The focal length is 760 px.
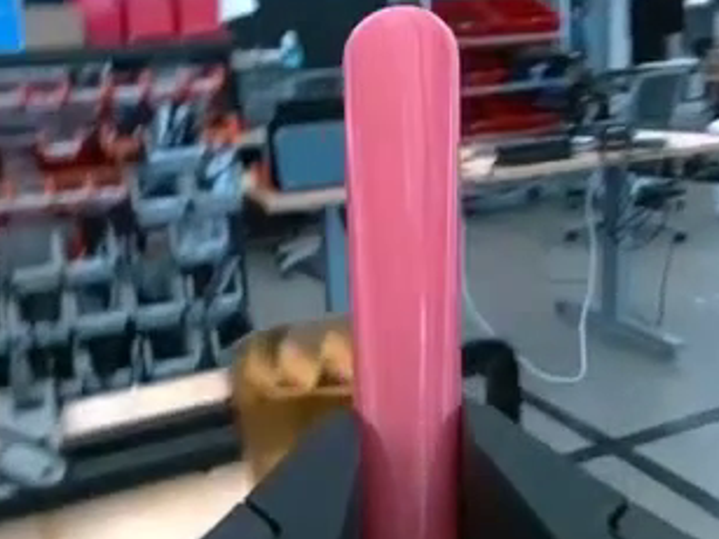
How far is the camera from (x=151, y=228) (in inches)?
81.88

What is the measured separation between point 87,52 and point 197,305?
29.01 inches

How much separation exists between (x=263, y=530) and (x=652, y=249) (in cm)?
422.9

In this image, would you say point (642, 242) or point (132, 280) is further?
point (642, 242)

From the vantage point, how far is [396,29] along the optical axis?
0.347 ft

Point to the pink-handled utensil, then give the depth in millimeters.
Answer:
(401, 280), 103 millimeters

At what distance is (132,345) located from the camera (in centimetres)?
212.3

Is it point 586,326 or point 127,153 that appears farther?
point 586,326

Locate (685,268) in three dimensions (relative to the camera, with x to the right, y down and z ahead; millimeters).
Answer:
(1678, -1, 3992)

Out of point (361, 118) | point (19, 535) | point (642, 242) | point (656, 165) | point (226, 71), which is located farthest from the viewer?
point (642, 242)

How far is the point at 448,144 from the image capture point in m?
0.106

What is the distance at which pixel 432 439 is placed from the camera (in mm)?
99

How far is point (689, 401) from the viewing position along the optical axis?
8.407 feet

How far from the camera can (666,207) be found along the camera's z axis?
4728 millimetres

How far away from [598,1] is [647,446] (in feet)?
13.651

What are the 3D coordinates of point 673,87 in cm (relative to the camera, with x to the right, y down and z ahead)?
(166.5, -96.1, 415.5)

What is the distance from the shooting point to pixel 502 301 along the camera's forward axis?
3693 millimetres

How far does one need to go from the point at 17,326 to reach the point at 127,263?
33.6 centimetres
